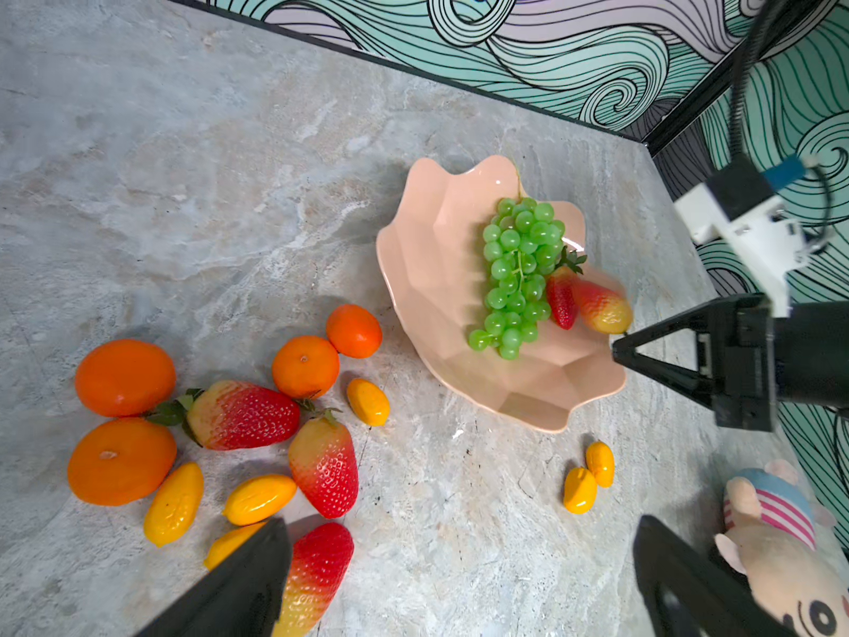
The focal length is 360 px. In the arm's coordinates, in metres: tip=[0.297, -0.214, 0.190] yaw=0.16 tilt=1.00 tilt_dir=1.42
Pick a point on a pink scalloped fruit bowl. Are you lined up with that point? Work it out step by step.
Pink scalloped fruit bowl: at (434, 276)
Going straight down, the gripper lands at: (345, 528)
Gap right in the image ≈ 0.054 m
Gap up in the image ≈ 0.194 m
Image right, in the arm's axes = (cos(yaw), sin(yaw)) = (cos(0.16), sin(0.16)) = (0.987, 0.159)
Image up, in the arm's axes = (-sin(yaw), cos(yaw)) = (-0.159, 0.987)
Move = gap right * image right + gap up * image up = 0.054 * (0.987, 0.159) + 0.194 * (-0.159, 0.987) = (0.022, 0.200) m
Goal = tip + move = (0.297, -0.214) + (0.022, 0.200) = (0.319, -0.014) m
Distance to move = sqrt(0.022^2 + 0.200^2) = 0.201 m
Lined up (within 0.02 m)? 0.201 >= 0.02, so no
